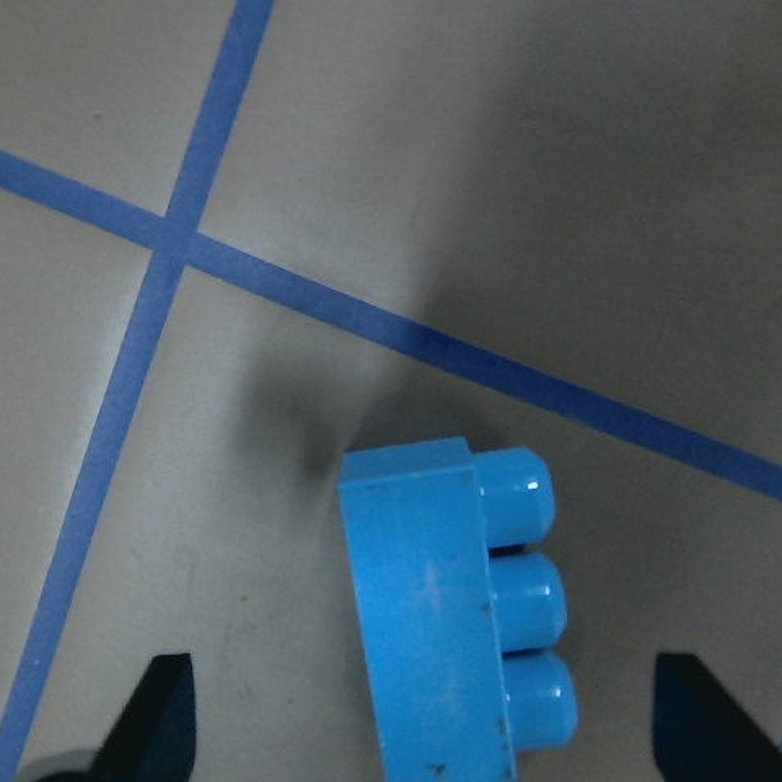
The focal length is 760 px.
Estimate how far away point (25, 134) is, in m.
0.21
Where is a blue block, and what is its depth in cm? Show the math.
Location: (458, 623)
Opposite edges: (361, 626), (564, 598)
Apparent size = sqrt((564 - 361)^2 + (626 - 598)^2) = 205 px
True size: about 5.3 cm
Depth = focal length * true size / apparent size = 760 * 5.3 / 205 = 19.6 cm
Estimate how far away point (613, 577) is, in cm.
23.4
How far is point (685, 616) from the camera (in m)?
0.24
